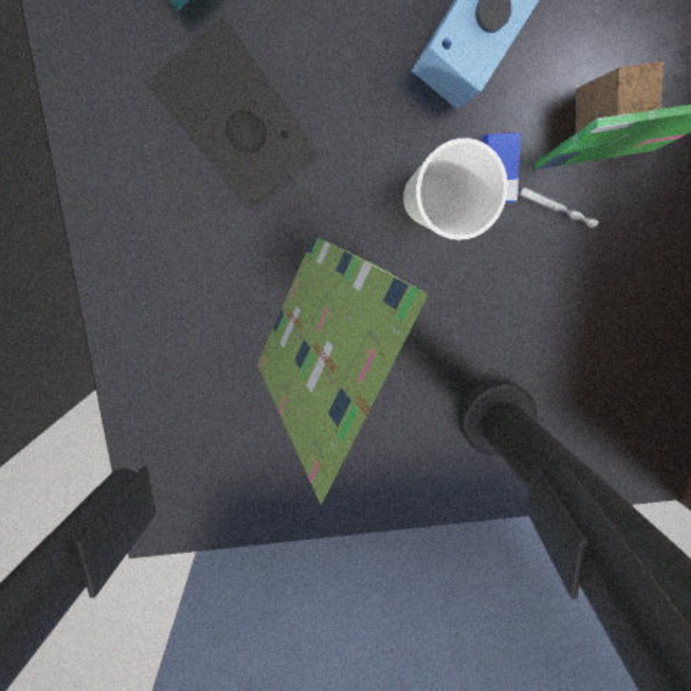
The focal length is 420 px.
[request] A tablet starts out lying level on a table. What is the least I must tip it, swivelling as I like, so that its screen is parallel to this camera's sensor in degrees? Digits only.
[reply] 17
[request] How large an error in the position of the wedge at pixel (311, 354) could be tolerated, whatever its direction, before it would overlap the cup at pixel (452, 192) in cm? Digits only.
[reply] 5
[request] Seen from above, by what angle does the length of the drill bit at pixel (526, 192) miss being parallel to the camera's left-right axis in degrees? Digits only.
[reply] 20
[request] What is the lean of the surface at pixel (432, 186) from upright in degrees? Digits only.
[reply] 90
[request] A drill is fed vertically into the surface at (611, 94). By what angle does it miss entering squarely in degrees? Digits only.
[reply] 89
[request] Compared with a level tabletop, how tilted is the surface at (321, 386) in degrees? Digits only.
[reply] 73
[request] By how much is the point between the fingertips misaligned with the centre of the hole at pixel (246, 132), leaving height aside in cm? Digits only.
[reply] 15
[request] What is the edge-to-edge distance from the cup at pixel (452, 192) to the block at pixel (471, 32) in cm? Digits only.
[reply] 5
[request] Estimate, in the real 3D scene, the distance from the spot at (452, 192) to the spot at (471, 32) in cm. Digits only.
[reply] 13
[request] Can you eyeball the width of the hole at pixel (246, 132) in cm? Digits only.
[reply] 3
